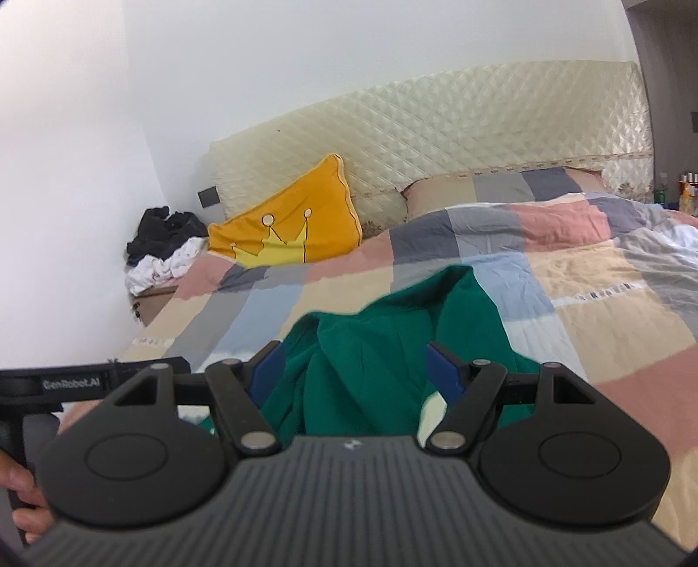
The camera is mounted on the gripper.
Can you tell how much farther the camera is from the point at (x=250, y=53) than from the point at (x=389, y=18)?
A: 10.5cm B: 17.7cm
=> B
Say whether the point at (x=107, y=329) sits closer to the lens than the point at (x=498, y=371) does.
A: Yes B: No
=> B
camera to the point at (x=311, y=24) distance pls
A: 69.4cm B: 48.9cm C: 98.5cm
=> C
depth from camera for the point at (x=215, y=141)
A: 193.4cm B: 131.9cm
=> B
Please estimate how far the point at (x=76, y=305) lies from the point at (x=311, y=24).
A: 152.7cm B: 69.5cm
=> A
